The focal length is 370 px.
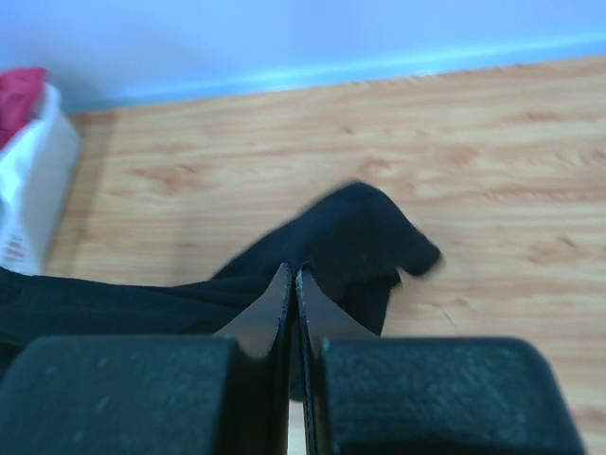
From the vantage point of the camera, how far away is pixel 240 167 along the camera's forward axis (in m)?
0.556

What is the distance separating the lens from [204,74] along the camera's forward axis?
2.001 ft

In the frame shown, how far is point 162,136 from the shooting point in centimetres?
61.3

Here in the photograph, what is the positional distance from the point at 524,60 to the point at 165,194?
56.2 cm

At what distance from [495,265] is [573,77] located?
0.287 m

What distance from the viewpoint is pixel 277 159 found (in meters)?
0.546

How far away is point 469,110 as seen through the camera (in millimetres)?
504

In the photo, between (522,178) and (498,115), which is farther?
(498,115)

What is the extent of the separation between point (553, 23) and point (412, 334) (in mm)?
449

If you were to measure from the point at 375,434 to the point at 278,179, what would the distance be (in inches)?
20.20

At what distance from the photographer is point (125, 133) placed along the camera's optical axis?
63.3 cm

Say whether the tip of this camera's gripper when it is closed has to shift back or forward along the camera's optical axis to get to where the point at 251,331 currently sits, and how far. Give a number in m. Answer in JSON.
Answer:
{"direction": "back", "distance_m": 0.066}

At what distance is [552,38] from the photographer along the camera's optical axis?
503mm

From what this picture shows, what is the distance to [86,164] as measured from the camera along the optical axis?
2.063 feet

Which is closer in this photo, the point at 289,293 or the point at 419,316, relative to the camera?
the point at 289,293

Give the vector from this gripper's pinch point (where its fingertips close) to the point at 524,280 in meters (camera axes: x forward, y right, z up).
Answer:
(0.268, 0.260, -0.042)

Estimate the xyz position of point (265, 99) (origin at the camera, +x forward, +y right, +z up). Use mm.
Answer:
(590, -54, 204)

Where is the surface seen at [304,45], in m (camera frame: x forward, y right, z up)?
(0.539, 0.008, 0.267)

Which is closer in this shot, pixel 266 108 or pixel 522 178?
pixel 522 178

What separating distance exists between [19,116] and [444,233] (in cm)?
62.4

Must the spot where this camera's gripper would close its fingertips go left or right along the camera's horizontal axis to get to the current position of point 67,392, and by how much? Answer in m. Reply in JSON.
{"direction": "left", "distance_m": 0.019}

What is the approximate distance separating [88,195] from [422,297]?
21.33 inches

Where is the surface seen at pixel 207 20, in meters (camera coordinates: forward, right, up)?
(0.508, -0.127, 0.287)

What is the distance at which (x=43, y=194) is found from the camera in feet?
1.780

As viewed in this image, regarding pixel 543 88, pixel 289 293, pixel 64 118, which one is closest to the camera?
pixel 289 293

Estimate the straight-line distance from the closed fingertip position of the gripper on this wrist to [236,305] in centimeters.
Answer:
10.5

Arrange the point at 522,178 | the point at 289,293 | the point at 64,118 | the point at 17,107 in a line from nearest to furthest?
the point at 289,293 → the point at 522,178 → the point at 17,107 → the point at 64,118
